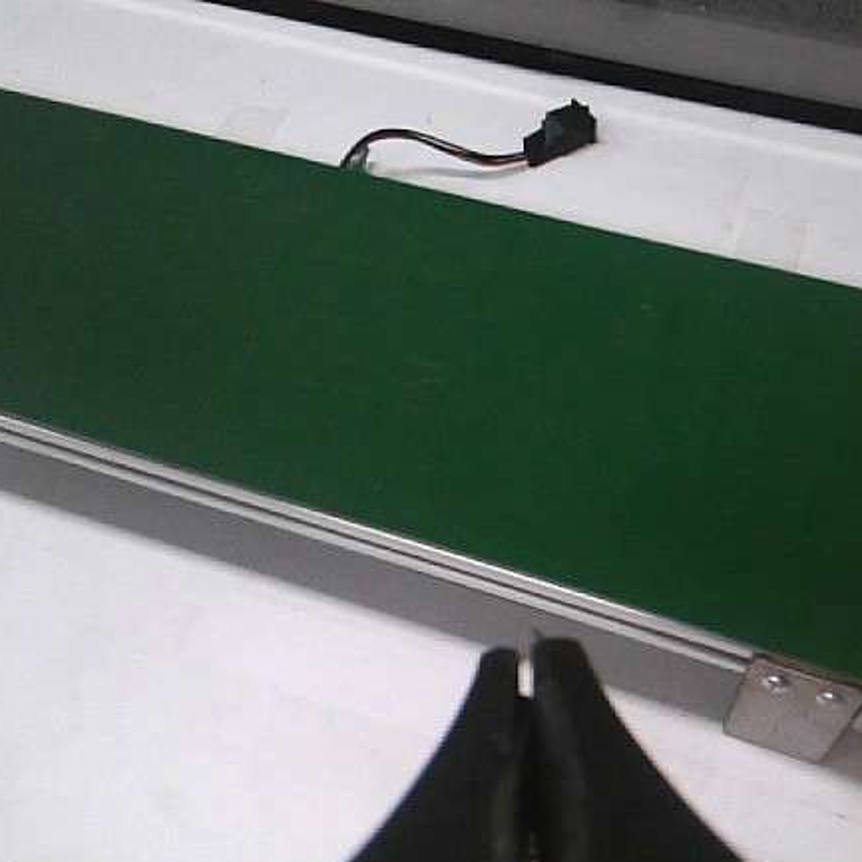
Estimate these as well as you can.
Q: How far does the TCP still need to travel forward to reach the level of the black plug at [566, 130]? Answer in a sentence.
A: Moving straight along its axis, the tool tip reaches the level of the black plug at [566, 130] after 0.43 m.
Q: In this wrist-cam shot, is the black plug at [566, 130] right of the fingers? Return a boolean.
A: True
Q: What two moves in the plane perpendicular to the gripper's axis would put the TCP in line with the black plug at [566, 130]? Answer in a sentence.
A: It's 0.02 m to the right and 0.05 m up in the gripper's frame.
